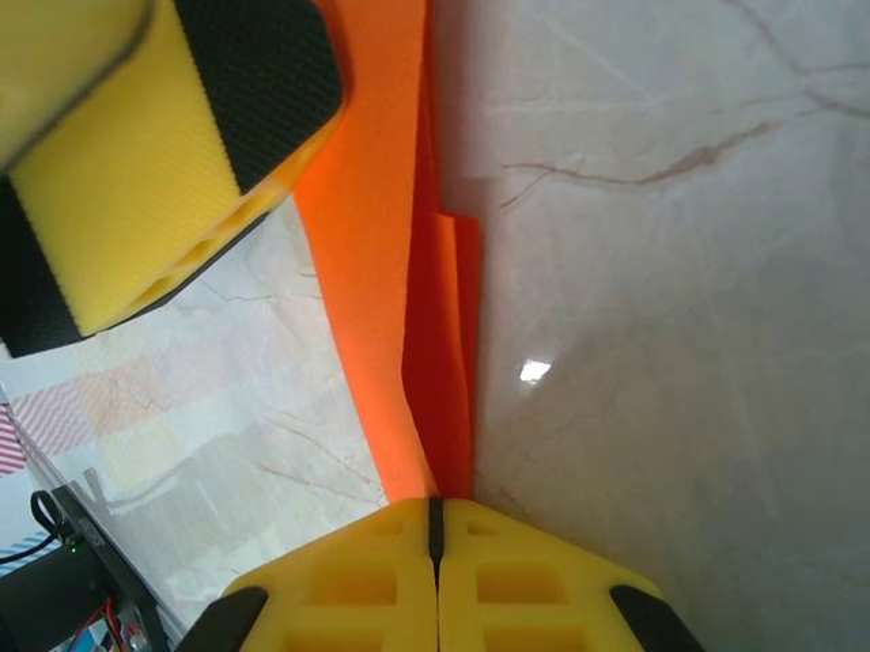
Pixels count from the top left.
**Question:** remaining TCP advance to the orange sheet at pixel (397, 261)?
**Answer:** 1.1 centimetres

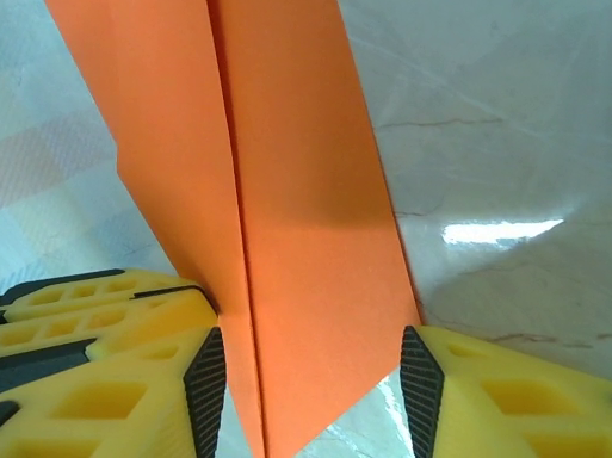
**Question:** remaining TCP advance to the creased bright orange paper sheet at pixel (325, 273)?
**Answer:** 1.8 centimetres

